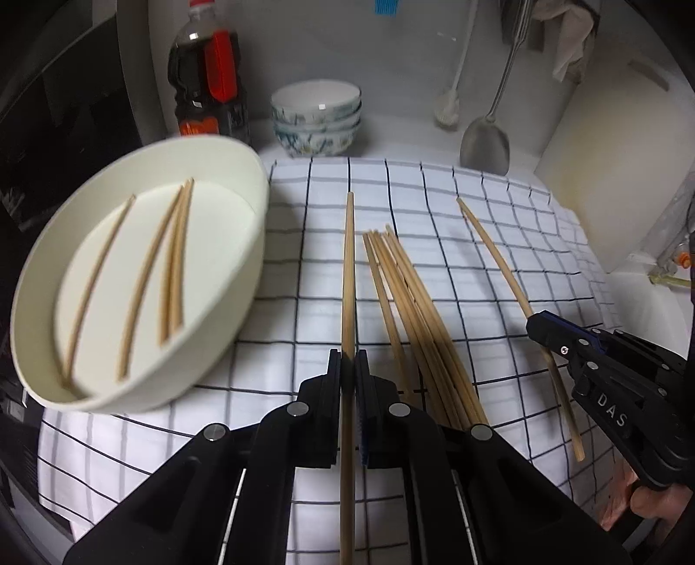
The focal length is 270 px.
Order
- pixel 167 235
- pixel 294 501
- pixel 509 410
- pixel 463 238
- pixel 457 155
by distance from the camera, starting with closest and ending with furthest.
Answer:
pixel 294 501 < pixel 509 410 < pixel 167 235 < pixel 463 238 < pixel 457 155

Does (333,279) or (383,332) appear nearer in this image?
(383,332)

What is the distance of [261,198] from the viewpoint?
16.1 centimetres

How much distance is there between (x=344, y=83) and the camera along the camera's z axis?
28.5cm

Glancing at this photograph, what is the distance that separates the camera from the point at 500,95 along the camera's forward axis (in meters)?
0.266

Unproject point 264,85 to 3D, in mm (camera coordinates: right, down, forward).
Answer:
(-126, -308, 300)

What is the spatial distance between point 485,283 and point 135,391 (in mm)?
295

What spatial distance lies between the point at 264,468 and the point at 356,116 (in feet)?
1.140

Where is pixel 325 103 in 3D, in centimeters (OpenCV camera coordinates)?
(-3.0, -25.2, 29.4)

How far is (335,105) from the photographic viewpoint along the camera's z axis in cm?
24.8

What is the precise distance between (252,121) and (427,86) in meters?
0.283

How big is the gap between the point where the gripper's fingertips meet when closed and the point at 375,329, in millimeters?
81

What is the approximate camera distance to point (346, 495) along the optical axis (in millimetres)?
95

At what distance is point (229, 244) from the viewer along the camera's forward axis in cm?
21.3

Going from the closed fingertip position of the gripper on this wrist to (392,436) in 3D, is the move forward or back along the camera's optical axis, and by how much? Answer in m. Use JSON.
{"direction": "back", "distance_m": 0.060}

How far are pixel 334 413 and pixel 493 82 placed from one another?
0.501 metres

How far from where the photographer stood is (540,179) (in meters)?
0.419

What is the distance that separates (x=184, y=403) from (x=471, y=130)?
0.464 meters

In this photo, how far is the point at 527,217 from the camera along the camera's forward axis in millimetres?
315

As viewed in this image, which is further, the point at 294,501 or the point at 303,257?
the point at 303,257

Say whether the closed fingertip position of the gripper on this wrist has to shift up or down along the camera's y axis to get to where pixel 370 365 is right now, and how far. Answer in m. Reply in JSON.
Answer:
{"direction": "down", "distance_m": 0.021}

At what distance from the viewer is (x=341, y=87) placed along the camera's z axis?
0.936 feet

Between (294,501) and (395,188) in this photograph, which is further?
(395,188)

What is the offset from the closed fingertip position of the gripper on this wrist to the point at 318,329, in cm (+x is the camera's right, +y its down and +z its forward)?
(-2.2, -0.5, 7.3)

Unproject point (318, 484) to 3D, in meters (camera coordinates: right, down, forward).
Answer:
(-0.019, 0.126, 0.140)

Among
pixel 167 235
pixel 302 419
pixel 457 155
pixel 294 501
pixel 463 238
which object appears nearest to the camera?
pixel 302 419
